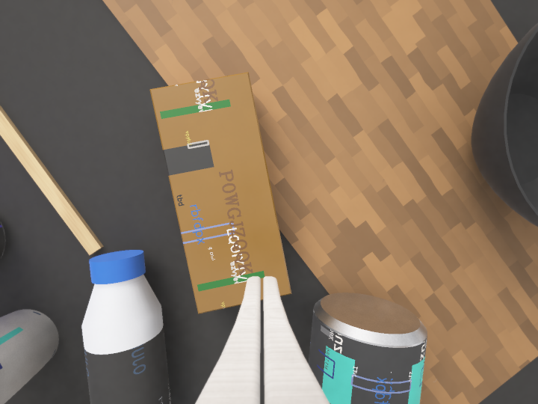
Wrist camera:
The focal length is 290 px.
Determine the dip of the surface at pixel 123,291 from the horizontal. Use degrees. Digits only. 36
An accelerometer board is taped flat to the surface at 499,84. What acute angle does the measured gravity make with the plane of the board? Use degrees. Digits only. 14
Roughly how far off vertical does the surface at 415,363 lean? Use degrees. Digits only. 63
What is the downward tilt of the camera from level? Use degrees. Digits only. 85
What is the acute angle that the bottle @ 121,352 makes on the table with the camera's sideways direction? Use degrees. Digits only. 86
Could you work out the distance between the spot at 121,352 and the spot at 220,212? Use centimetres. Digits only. 10
